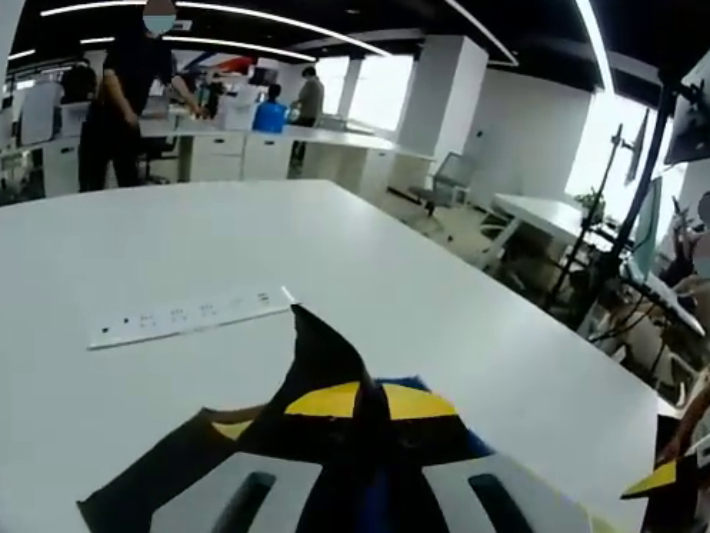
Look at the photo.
distance from pixel 222,307 to pixel 250,165?
A. 1.40 m B. 0.66 m C. 2.05 m D. 0.96 m
C.
Does the camera see pixel 222,307 from a shorter distance than pixel 196,27?
A. No B. Yes
B.
Tell me how far into the scene pixel 250,165 sits, measured from the camera.
A. 3.74 m B. 6.56 m C. 2.14 m D. 1.22 m
C.
Does the gap between the lens and pixel 206,313 exceed 0.2 m?
A. Yes B. No
A.
Tell me the distance between the camera and pixel 317,139.
A. 8.23 m B. 15.09 m C. 4.49 m D. 2.45 m
D.
